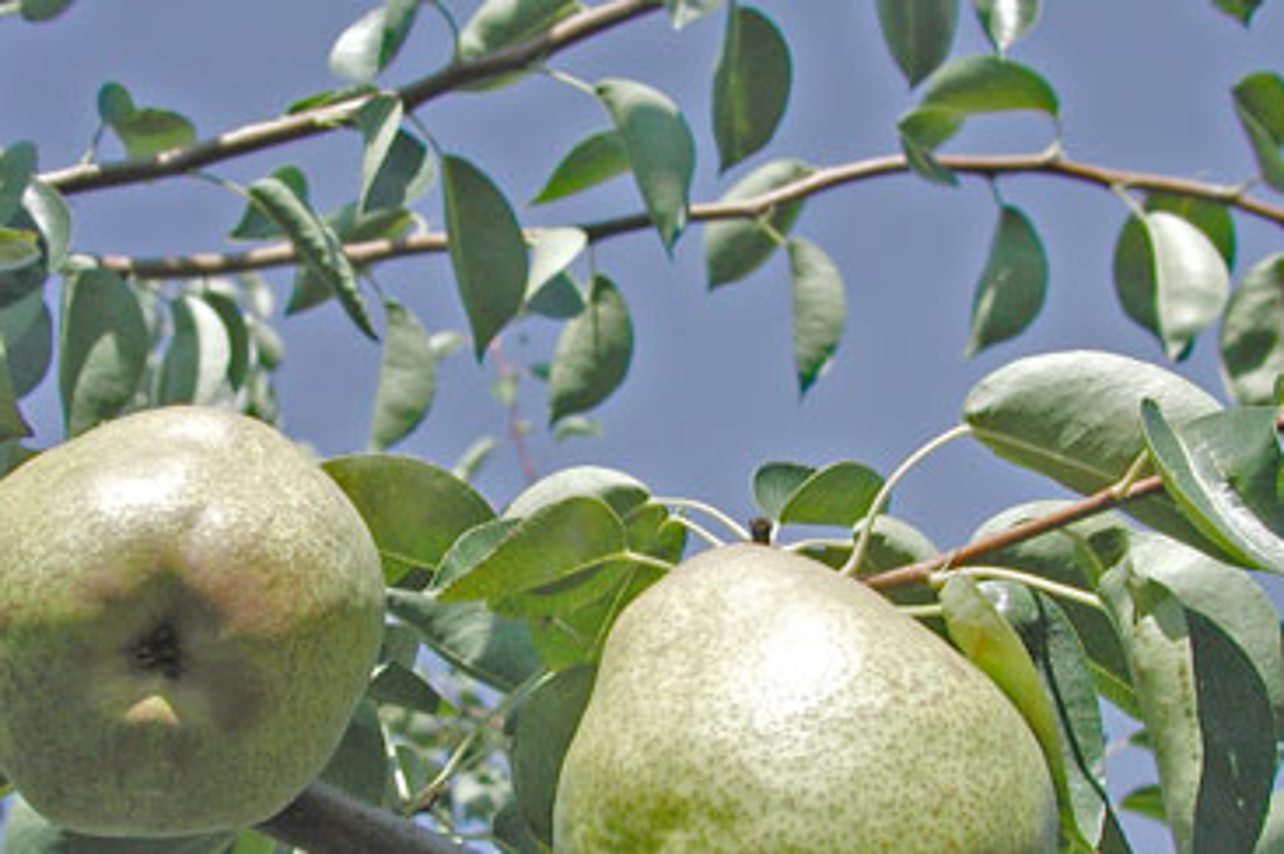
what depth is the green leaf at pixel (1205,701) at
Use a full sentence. The green leaf at pixel (1205,701) appears at a camera distance of 0.464 meters.
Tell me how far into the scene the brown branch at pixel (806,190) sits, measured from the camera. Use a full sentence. The brown branch at pixel (806,190) appears at a camera distance of 0.800 meters.
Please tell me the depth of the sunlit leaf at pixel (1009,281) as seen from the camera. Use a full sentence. In this image, the depth of the sunlit leaf at pixel (1009,281) is roughly 0.813 meters.
